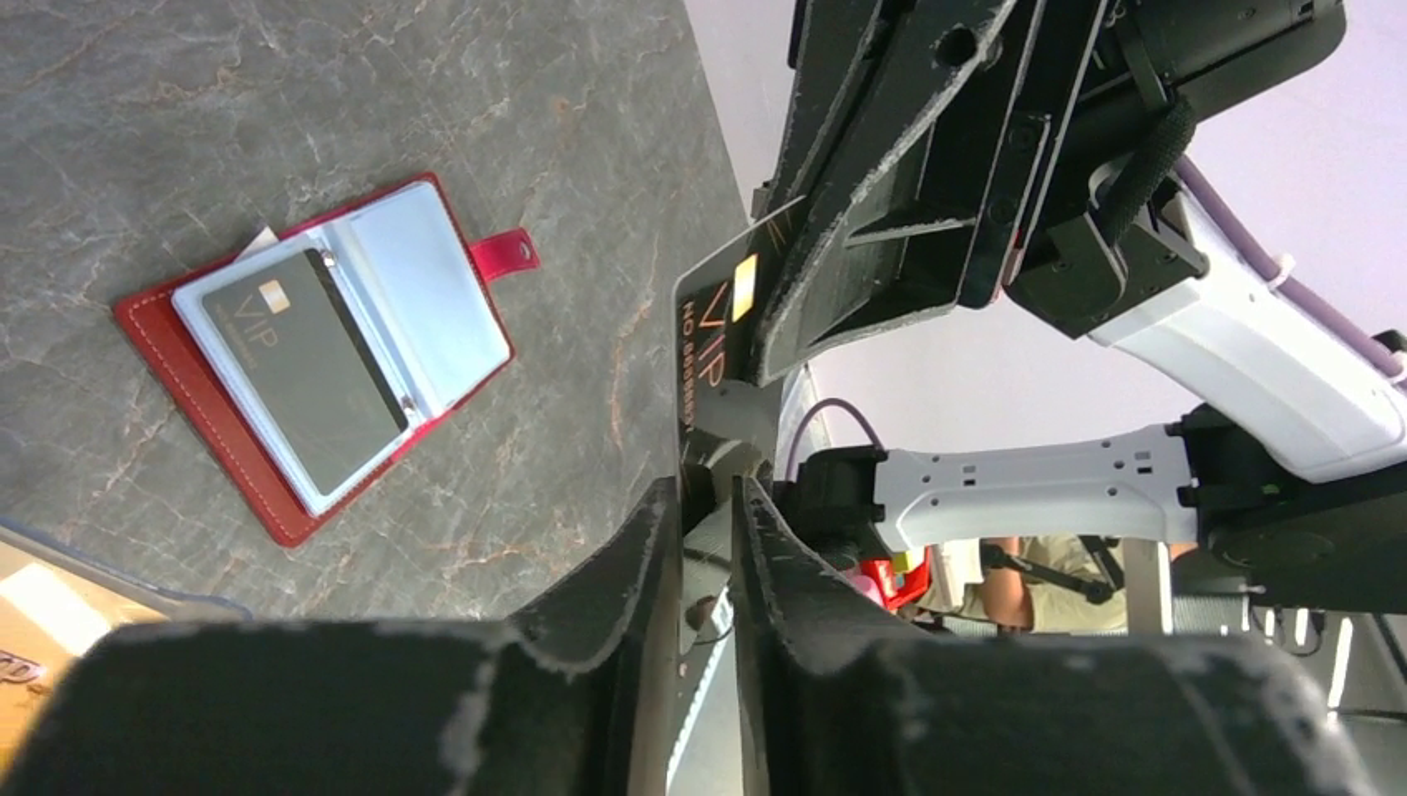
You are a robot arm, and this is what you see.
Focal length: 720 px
> The card holder at (500, 256): which way does the black card have to move to get there, right or left?
Right.
> Given a 0.8 in finger opening, is the black card too wide?
Yes.
